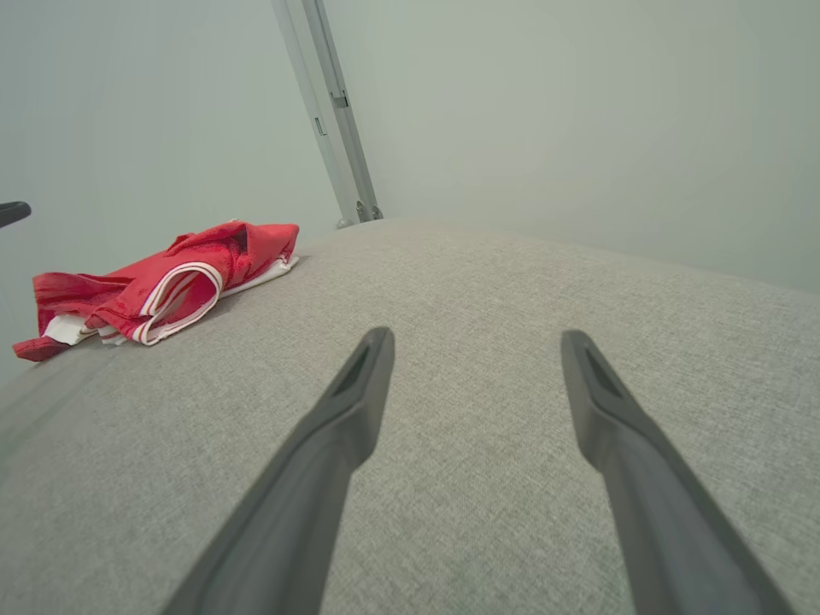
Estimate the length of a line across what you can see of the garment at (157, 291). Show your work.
Actual size ≈ 25.9 cm
Edges: (38, 325), (291, 255)
Apparent size = √((291 - 38)² + (325 - 255)²) = 263 px
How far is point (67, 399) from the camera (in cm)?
29.1
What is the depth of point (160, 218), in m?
0.735
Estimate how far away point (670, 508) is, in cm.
6.4
